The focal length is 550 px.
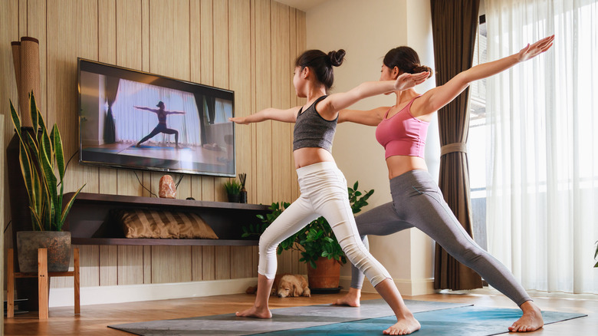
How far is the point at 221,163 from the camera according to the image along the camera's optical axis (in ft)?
14.3

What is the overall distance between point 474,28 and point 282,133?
1.86 meters

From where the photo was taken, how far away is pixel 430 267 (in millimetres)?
4258

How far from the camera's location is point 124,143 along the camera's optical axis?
377cm

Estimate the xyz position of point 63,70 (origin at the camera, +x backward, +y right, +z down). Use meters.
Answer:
(-3.67, -1.58, -0.66)

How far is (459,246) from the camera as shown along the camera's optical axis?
7.44 ft

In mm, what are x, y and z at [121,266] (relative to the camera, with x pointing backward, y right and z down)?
(-3822, -1243, 690)

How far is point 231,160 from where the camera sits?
14.5 feet

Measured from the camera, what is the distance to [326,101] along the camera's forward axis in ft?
7.57

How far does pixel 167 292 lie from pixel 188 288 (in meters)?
0.17

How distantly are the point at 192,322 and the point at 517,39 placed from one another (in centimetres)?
308

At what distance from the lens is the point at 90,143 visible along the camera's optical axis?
11.8 feet

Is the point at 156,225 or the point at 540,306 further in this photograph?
the point at 156,225

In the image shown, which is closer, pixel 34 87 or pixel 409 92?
pixel 409 92

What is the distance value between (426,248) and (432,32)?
176 centimetres

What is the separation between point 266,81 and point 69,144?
189 centimetres

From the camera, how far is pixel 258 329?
226 cm

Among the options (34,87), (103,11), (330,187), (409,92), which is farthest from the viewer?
(103,11)

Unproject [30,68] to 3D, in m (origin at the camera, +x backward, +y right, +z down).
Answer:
(-3.21, -1.58, -0.58)

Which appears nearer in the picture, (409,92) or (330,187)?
(330,187)

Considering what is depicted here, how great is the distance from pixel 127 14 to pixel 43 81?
2.78 ft

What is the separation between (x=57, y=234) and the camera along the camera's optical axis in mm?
2936

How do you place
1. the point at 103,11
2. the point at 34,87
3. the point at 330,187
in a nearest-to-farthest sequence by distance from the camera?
1. the point at 330,187
2. the point at 34,87
3. the point at 103,11
